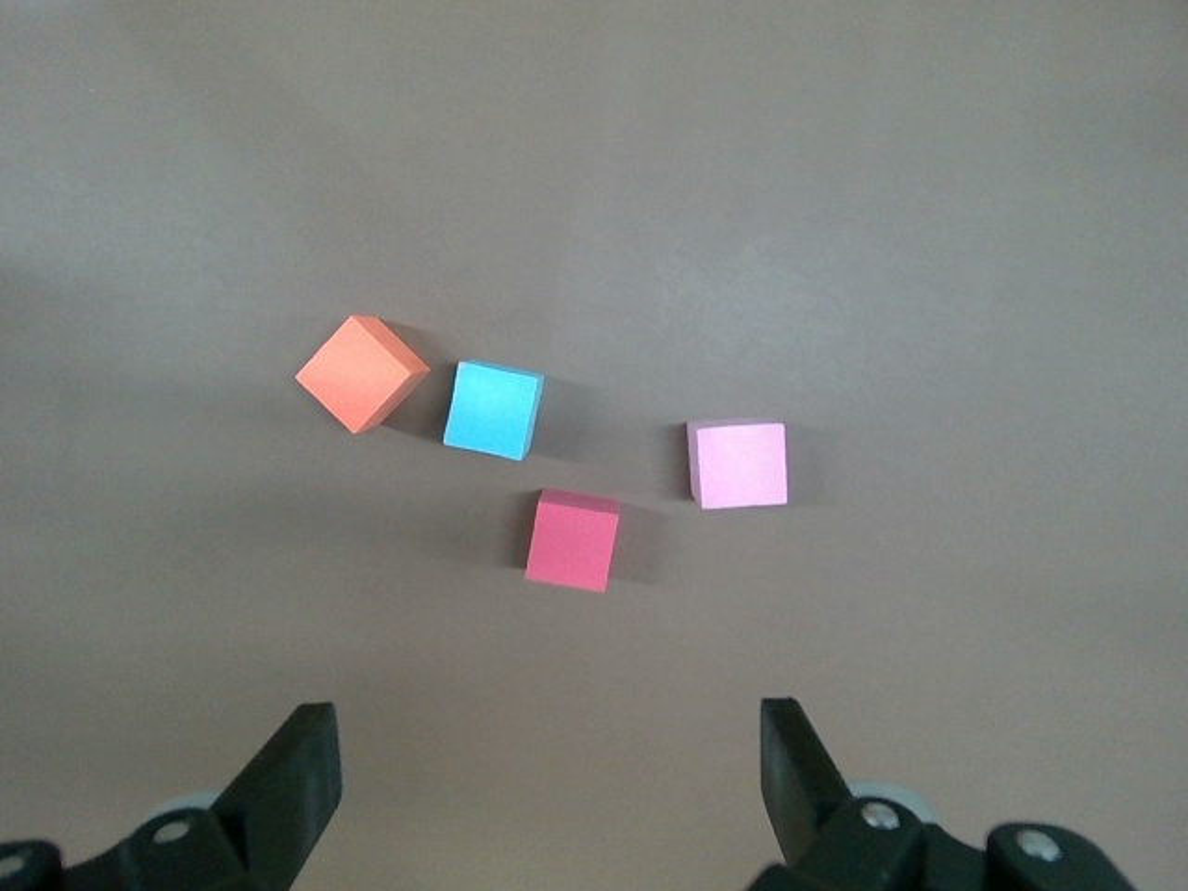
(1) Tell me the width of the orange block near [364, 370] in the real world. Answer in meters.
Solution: 0.066
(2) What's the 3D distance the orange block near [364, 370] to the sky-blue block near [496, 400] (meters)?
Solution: 0.096
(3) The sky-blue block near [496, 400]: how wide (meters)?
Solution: 0.060
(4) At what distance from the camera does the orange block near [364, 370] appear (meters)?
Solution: 0.511
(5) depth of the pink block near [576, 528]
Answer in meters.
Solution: 0.524
